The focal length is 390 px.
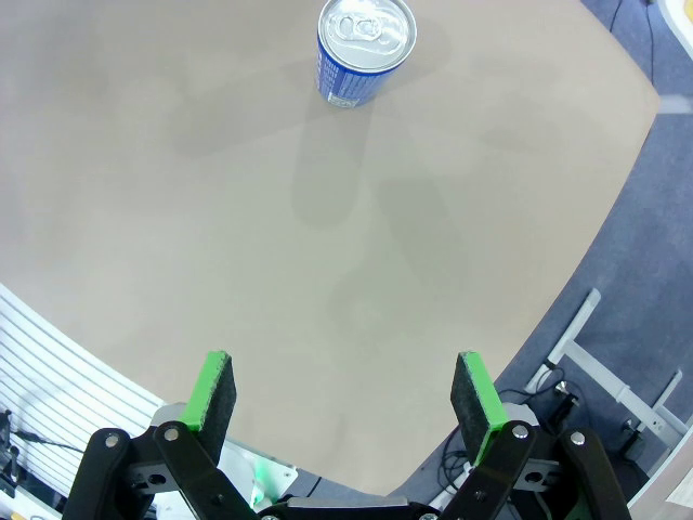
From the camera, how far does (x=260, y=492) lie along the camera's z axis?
21.91 inches

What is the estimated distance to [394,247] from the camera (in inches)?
13.86

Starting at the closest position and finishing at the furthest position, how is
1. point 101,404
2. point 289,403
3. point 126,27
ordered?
point 126,27 < point 289,403 < point 101,404

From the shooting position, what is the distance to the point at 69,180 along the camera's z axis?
0.307 metres

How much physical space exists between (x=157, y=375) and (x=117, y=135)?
0.789 feet

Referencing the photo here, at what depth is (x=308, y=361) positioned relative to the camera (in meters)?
0.375

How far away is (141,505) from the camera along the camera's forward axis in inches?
3.43

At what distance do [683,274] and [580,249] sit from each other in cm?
173.9

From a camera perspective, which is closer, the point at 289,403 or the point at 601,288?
the point at 289,403

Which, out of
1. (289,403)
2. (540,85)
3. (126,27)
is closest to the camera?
(126,27)

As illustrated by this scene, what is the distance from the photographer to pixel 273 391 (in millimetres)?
380

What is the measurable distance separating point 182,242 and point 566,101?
395 mm

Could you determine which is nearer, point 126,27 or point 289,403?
point 126,27

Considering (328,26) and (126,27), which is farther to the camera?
(126,27)

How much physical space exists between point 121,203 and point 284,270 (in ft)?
0.545

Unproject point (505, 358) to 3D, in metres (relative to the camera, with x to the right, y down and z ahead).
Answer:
(0.169, 0.097, 0.393)

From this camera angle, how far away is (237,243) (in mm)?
339

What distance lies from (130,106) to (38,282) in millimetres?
211

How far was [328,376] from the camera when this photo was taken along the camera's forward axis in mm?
381

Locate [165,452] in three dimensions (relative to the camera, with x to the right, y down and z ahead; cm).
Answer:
(-4.4, 4.5, 8.1)

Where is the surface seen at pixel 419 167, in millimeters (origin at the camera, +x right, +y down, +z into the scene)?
(63, -88, 336)

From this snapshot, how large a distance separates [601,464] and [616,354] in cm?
187.0

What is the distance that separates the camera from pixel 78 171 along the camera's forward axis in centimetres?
30.6
